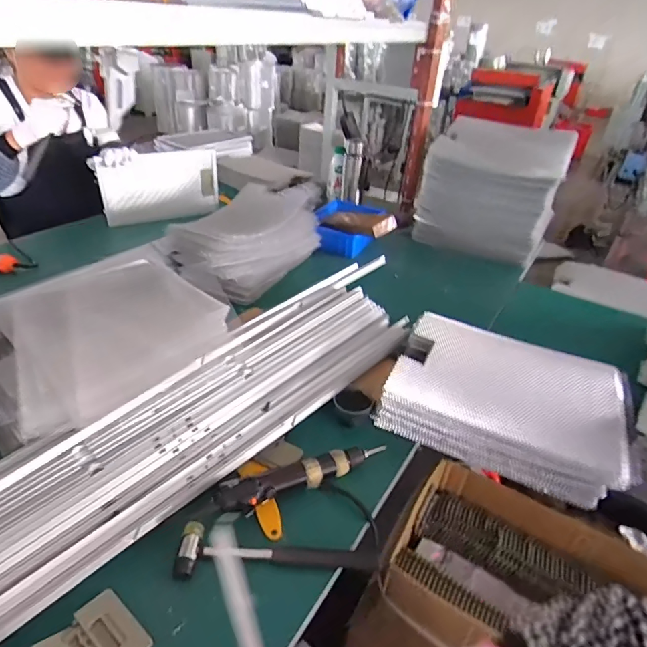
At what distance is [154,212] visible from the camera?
1326mm

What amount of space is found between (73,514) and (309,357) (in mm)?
412

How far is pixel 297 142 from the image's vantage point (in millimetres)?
2643

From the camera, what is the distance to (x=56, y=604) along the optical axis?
18.79 inches

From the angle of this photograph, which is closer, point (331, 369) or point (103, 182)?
point (331, 369)

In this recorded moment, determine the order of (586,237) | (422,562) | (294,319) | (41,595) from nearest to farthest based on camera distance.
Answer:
(41,595) < (422,562) < (294,319) < (586,237)

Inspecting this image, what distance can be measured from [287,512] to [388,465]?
0.166 m

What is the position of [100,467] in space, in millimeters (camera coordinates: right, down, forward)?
(-290, 187, 576)

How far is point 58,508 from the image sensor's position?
1.762ft

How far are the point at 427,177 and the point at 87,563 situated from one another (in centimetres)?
110.5

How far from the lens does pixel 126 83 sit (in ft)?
3.422

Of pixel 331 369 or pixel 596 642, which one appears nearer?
pixel 596 642

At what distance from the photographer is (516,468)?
63.3 centimetres

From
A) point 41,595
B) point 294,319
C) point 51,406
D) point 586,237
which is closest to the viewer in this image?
point 41,595

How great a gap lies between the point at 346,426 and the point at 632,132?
6.479ft

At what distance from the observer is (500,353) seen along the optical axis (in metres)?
0.803

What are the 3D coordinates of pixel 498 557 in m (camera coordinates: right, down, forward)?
(0.290, 0.389, 0.736)

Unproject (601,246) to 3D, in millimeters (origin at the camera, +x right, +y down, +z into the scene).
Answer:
(1296, -360, 2069)

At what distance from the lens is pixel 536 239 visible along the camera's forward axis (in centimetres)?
109.9

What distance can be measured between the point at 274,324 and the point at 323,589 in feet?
1.507

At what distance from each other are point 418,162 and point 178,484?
1.078 metres

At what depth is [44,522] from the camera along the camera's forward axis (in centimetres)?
52.6

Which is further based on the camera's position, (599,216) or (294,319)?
(599,216)
